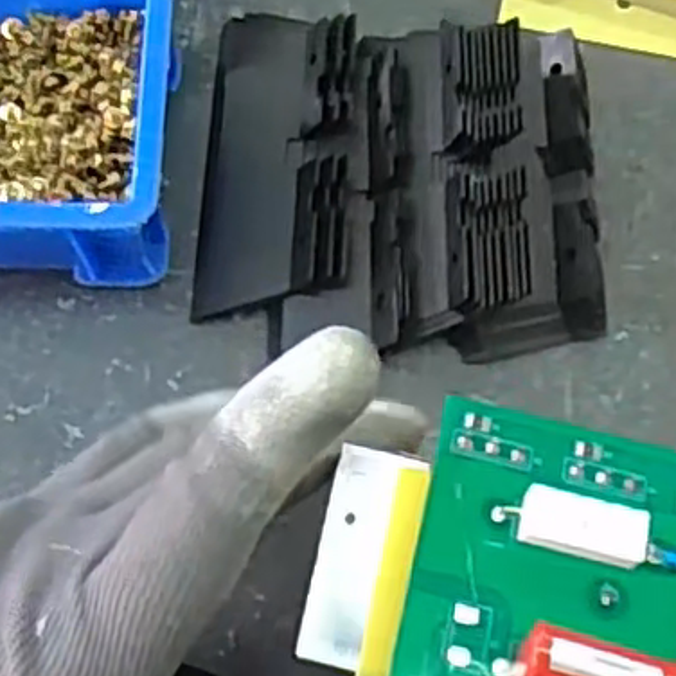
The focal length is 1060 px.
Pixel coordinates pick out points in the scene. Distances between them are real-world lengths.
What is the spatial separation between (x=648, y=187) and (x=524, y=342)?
0.072m

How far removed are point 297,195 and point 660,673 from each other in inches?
7.61

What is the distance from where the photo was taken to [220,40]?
1.226ft

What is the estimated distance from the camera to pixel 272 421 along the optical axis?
199 mm

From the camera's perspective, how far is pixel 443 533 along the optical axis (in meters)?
0.220

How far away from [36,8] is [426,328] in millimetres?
168

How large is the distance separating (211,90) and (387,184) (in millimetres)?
78

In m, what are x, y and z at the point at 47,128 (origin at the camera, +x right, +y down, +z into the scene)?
(-0.093, -0.067, 0.327)

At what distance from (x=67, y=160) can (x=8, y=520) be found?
0.442 feet

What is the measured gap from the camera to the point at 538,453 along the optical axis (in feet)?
0.743

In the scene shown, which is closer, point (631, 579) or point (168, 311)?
point (631, 579)

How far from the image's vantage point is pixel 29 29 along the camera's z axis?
0.342 m

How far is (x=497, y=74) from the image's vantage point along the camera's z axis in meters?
0.344

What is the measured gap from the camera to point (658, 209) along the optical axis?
1.188 feet

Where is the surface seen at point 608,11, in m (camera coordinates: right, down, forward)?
(0.098, -0.119, 0.387)

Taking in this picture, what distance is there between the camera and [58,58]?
0.338 m

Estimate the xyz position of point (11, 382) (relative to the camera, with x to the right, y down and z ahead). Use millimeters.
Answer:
(-104, 14, 332)

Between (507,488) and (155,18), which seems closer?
(507,488)

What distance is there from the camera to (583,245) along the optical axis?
1.120 feet

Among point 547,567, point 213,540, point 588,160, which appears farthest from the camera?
point 588,160

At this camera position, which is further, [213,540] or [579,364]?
[579,364]

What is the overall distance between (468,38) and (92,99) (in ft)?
0.407

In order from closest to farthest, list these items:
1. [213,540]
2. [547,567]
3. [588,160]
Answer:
1. [213,540]
2. [547,567]
3. [588,160]
